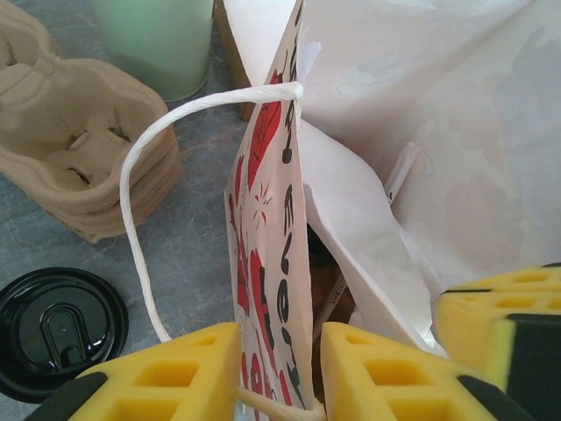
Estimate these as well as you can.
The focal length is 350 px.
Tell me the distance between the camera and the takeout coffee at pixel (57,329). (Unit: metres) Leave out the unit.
0.249
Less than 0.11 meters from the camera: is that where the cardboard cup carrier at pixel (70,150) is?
no
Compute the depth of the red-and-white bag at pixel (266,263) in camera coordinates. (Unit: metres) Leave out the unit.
0.133
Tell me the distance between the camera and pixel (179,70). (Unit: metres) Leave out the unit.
0.337
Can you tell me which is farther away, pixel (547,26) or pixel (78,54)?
pixel (78,54)
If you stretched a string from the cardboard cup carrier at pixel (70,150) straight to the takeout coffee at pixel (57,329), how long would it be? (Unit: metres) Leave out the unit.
0.134
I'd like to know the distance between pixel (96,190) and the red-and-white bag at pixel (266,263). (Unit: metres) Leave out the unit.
0.141
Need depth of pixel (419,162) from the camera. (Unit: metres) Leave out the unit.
0.231
